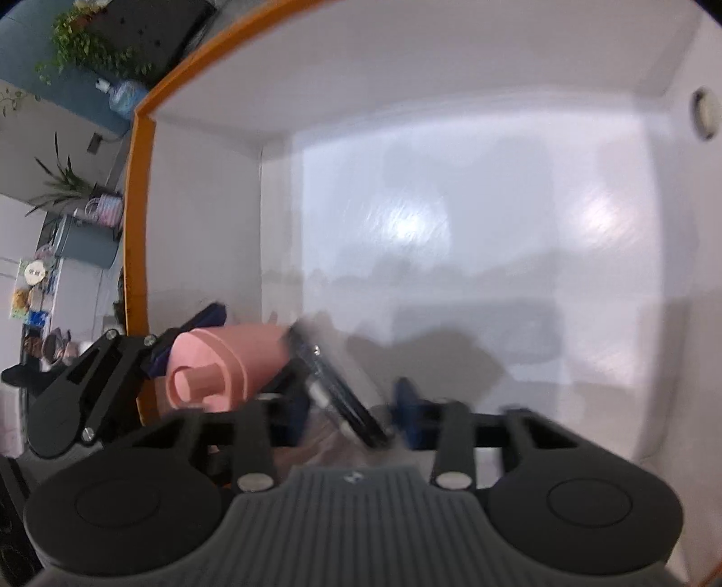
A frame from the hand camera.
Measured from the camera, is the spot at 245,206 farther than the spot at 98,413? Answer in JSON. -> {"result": true}
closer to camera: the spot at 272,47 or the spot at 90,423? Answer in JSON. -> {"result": "spot at 272,47"}
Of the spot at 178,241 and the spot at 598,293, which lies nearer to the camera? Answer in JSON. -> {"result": "spot at 598,293"}
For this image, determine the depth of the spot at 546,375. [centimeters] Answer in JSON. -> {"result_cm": 15.7}
